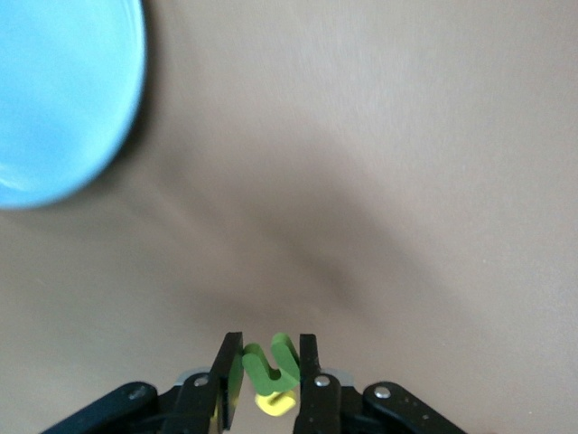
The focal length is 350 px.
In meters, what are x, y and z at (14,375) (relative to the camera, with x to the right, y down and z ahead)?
(-0.221, 0.123, 0.277)

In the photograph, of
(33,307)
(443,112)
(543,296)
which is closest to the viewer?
(443,112)

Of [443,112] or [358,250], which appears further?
[358,250]

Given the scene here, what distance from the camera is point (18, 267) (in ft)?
0.825

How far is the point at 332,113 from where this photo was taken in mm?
205

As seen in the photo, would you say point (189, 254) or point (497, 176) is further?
point (189, 254)

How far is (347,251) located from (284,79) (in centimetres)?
11.2

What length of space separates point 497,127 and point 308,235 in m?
0.127

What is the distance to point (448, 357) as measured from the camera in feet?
0.781

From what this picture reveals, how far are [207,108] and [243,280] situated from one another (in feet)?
0.372

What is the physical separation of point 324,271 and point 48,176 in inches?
7.25

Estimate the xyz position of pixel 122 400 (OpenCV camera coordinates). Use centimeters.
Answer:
(-5.1, 5.5, 10.5)

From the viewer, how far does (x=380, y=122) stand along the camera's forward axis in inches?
8.03

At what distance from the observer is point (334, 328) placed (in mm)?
241

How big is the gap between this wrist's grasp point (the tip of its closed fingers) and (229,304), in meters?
0.086

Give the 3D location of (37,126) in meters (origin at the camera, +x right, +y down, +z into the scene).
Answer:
(-0.159, -0.059, 0.217)

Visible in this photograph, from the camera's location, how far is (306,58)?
0.199 m

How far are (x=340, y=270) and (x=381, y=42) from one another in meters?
0.138

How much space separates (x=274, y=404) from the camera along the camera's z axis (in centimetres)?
25.3

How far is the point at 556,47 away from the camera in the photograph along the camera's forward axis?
0.609 feet

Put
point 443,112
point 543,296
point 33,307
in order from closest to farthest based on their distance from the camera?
point 443,112 < point 543,296 < point 33,307

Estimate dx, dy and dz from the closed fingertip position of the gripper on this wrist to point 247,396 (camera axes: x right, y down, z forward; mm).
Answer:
(-23, 69, 97)

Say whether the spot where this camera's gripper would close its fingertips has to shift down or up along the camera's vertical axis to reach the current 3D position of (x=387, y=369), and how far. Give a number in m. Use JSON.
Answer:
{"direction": "down", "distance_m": 0.042}

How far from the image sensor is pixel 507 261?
218 millimetres

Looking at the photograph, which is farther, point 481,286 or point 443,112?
point 481,286

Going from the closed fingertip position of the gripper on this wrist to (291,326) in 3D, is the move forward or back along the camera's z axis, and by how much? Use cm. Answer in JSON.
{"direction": "forward", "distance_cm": 7.9}

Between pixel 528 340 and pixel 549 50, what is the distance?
17.7cm
